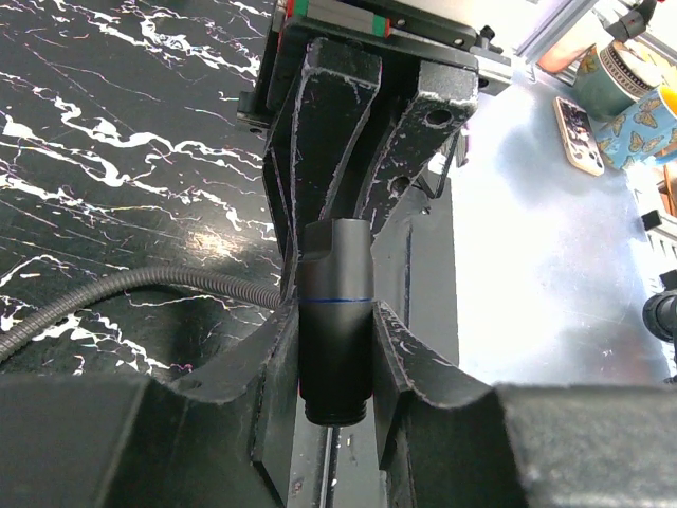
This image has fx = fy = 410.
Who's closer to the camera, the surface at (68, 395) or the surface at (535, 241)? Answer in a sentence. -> In this photo, of the surface at (68, 395) and the surface at (535, 241), the one closer to the camera is the surface at (68, 395).
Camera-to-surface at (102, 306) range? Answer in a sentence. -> The surface at (102, 306) sits 29.4 centimetres from the camera.
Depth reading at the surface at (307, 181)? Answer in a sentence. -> The scene depth at the surface at (307, 181) is 14.8 centimetres.
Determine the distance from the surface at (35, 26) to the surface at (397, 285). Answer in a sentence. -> The distance of the surface at (35, 26) from the surface at (397, 285) is about 40.4 centimetres.
